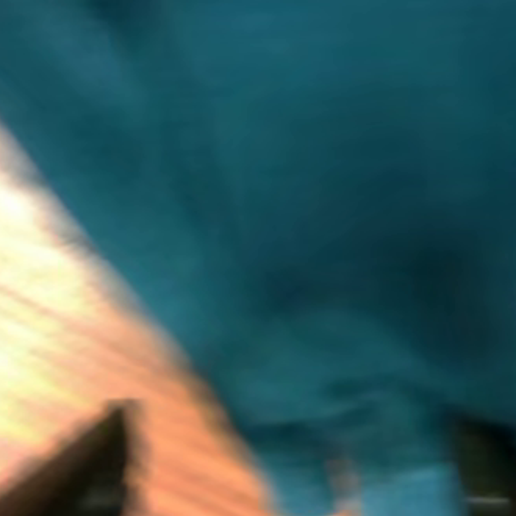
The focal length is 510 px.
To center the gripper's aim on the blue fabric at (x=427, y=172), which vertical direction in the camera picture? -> up
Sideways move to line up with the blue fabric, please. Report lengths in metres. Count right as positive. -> 0.017
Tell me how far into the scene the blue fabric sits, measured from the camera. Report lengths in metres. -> 0.069
